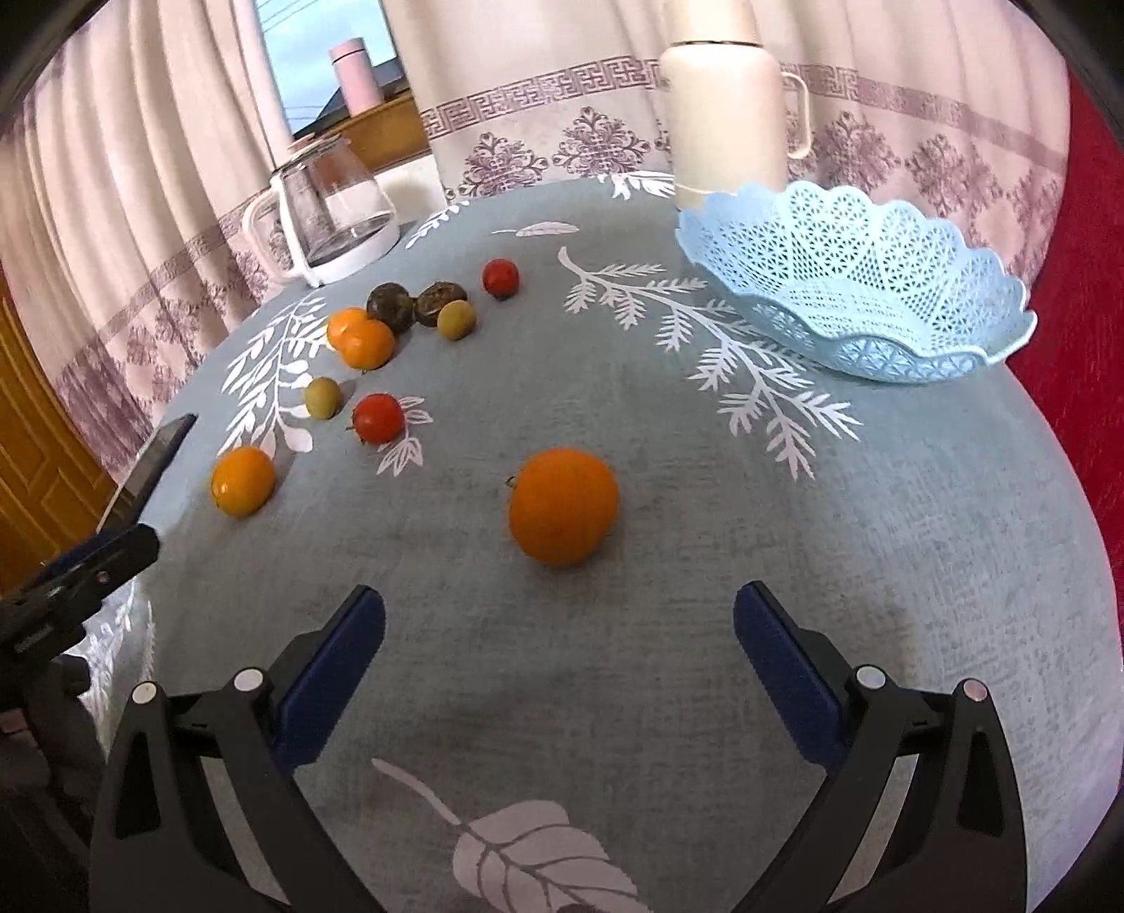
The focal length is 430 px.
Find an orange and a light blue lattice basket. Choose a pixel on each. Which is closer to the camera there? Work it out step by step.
Orange: pixel (563, 506), depth ≈ 13.4 cm
Light blue lattice basket: pixel (864, 280), depth ≈ 22.5 cm
Compare the depths: 13.4 < 22.5
Closer: orange
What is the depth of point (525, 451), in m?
0.191
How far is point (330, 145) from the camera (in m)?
0.368
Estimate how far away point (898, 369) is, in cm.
12.9
